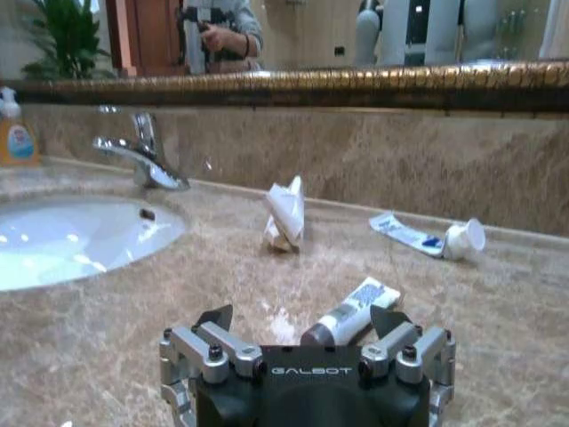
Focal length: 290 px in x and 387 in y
**Question:** Along the viewing direction, how far away is the spot at pixel [394, 173]? A rough figure will do. Don't use digits.
**Answer:** Forty-nine centimetres

**Question:** Which sits closer to the camera, the spot at pixel [441, 138] or the spot at pixel [556, 318], in this frame?
**Answer:** The spot at pixel [556, 318]

**Question:** Could you estimate how far the spot at pixel [439, 125] is from the camera? A rough figure will do. Don't use digits.
**Answer:** Forty-five centimetres

**Question:** How far into the scene is the spot at pixel [523, 238], counting from the camera? A rough figure will do. Don't use digits.
**Answer:** Forty centimetres

**Question:** What's the depth to the spot at pixel [153, 100]? A rough figure will do. Don't use digits.
**Answer:** Seventy centimetres

**Question:** Tell me how far into the scene the spot at pixel [34, 154] sits, measured from the camera. A rough figure will do. Don't use digits.
**Answer:** Ninety-three centimetres

**Question:** Compute the norm of the vector from the spot at pixel [441, 138] to the spot at pixel [34, 154]. A rough figure will do. Don't use digits.
**Answer:** One hundred sixteen centimetres

